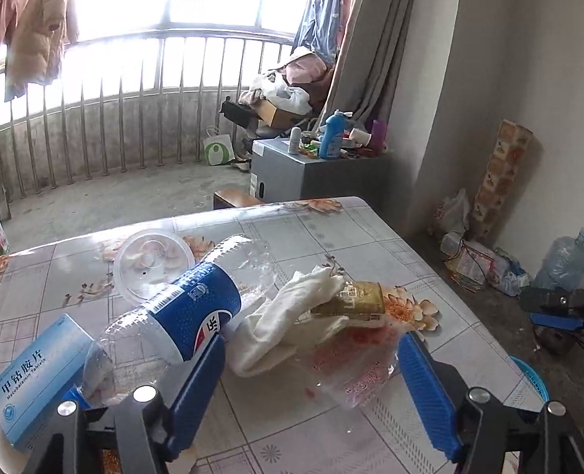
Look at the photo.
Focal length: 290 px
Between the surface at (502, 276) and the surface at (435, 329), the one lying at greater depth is the surface at (502, 276).
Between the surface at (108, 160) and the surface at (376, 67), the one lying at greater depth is the surface at (108, 160).
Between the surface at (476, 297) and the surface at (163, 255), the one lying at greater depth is the surface at (476, 297).
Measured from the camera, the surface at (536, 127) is 1109 mm away.
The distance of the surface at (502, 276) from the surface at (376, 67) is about 1219 mm.
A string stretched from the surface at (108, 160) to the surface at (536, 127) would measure 2752 mm.
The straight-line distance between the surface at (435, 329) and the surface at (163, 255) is 308 mm.
